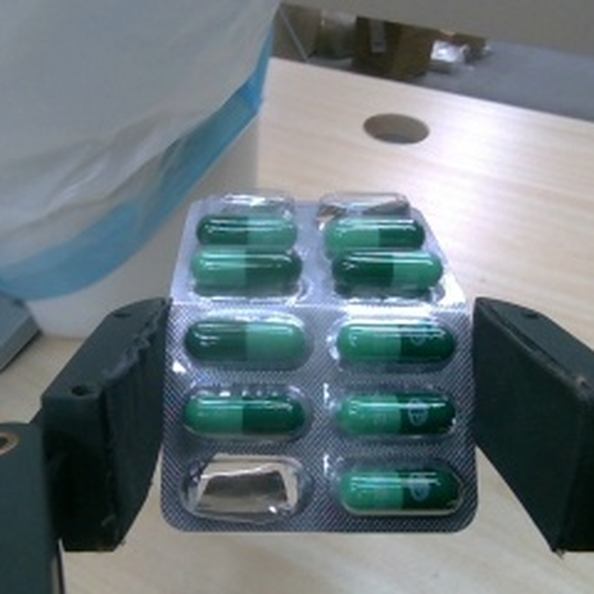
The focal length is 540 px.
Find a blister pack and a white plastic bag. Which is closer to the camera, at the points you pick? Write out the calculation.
Blister pack: pixel (318, 382), depth ≈ 9.7 cm
White plastic bag: pixel (8, 124), depth ≈ 15.8 cm
Compare the depths: 9.7 < 15.8
Answer: blister pack
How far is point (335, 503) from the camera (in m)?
0.092
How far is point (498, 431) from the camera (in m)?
0.089
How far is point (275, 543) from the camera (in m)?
0.195
